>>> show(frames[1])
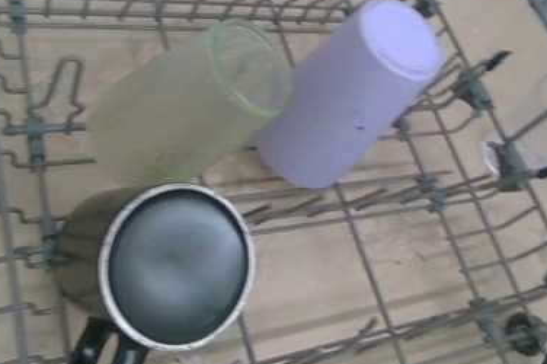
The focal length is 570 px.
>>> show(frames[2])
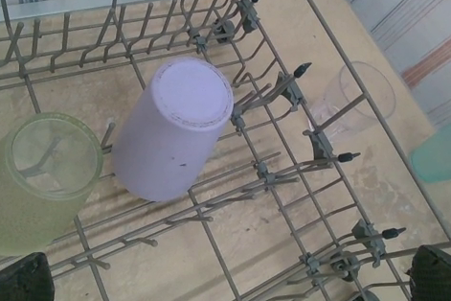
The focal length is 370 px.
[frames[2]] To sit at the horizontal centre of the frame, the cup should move right.
